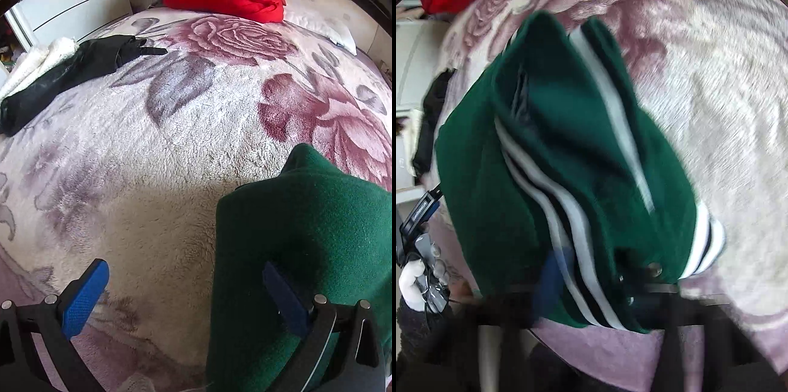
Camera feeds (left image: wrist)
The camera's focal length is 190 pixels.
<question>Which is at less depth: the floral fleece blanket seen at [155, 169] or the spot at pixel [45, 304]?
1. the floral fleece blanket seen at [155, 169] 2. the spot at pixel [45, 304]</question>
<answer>2. the spot at pixel [45, 304]</answer>
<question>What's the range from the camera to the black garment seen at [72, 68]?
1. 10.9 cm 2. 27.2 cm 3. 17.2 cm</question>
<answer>2. 27.2 cm</answer>
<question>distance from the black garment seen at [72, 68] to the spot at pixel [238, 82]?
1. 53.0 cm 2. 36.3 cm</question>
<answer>2. 36.3 cm</answer>
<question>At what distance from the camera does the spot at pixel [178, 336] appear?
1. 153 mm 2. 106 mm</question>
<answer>1. 153 mm</answer>
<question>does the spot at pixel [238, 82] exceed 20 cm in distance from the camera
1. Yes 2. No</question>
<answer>1. Yes</answer>
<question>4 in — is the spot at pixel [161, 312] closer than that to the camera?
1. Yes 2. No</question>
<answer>2. No</answer>
